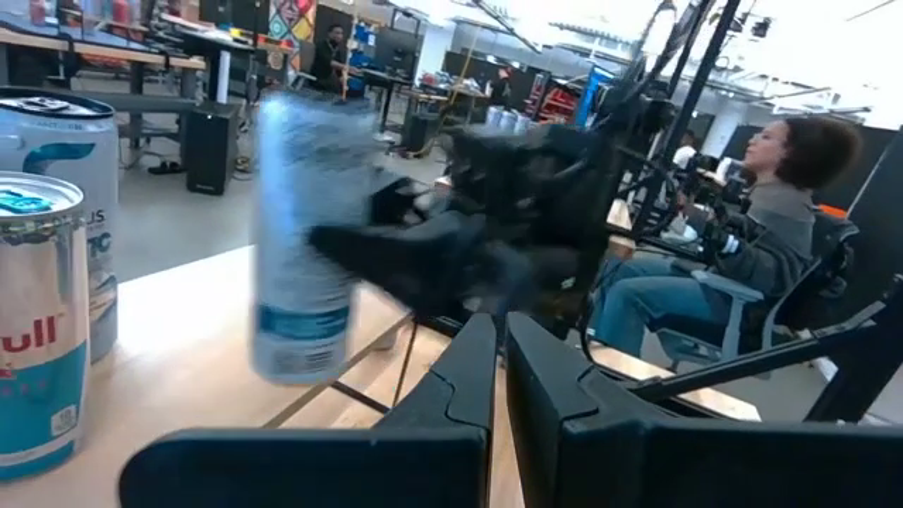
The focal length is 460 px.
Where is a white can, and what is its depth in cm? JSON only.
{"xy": [318, 147], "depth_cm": 22.1}
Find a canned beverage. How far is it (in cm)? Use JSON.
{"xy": [45, 357], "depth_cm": 20.1}
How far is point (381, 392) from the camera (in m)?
0.563
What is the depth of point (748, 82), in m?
4.508
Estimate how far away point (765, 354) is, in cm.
58.0
